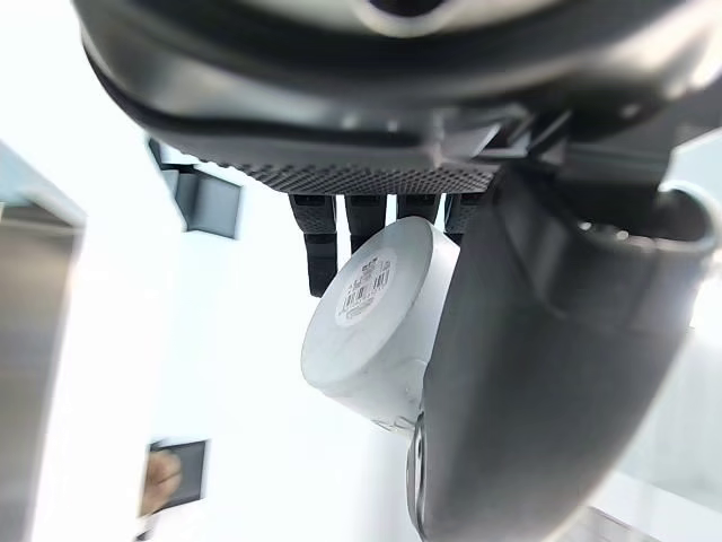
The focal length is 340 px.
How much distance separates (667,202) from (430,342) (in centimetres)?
5.3

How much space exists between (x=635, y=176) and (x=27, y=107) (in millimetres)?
437

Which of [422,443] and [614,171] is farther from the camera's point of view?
[422,443]

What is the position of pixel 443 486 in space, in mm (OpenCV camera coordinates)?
(13, 40, 67)

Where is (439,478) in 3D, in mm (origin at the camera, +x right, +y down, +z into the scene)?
(13, 38, 68)

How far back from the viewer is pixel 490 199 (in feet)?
0.187

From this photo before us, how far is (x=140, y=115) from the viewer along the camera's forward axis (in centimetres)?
5.3

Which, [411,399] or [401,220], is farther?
[401,220]

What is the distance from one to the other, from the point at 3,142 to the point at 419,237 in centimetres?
36.7

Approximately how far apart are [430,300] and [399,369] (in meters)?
0.019

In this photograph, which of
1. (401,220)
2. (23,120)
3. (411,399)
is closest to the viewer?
(411,399)

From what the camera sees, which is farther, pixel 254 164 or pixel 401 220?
pixel 401 220

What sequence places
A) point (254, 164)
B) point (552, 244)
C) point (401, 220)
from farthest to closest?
point (401, 220), point (254, 164), point (552, 244)

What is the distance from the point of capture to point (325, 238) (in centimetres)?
15.0

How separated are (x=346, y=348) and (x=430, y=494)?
0.041 meters

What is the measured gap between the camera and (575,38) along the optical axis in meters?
0.038

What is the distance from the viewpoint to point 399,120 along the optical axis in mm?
49

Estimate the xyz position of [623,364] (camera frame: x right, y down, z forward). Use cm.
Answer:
(3.3, 1.0, 4.5)

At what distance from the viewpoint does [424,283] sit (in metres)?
0.086

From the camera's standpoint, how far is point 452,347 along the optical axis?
2.42 inches

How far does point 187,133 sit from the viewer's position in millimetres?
56

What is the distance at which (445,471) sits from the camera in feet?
0.217

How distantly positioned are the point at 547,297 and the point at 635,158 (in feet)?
0.077
